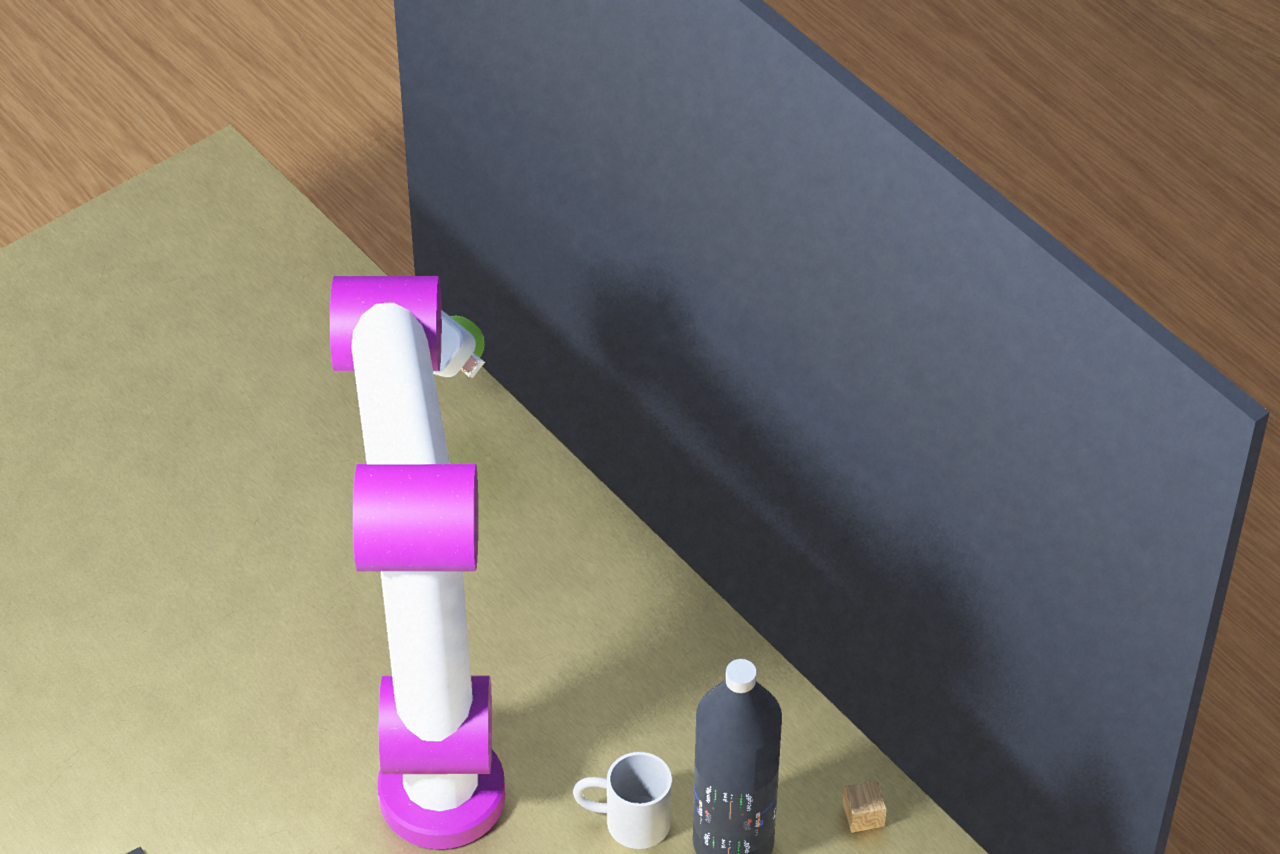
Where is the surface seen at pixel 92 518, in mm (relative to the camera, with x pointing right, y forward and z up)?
(-637, 3708, -106)

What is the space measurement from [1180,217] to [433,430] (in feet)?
7.982

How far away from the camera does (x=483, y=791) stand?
3.426 m

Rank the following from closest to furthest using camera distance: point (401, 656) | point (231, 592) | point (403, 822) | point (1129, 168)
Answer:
point (401, 656) < point (403, 822) < point (231, 592) < point (1129, 168)

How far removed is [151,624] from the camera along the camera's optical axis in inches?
142.16

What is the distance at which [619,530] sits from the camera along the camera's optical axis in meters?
3.699

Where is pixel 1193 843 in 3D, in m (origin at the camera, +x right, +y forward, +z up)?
(0.783, 4.511, -0.589)

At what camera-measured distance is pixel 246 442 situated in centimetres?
378.2

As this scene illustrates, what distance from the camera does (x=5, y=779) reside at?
347.7cm

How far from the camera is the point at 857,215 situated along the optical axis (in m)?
3.521

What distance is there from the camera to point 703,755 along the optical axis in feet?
10.699

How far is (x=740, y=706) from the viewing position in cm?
320.3

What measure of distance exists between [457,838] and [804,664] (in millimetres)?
919

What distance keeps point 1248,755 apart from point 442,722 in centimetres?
172.1

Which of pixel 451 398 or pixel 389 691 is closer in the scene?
pixel 389 691

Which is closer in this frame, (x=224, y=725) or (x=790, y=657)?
(x=224, y=725)

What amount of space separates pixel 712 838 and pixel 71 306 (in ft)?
3.674
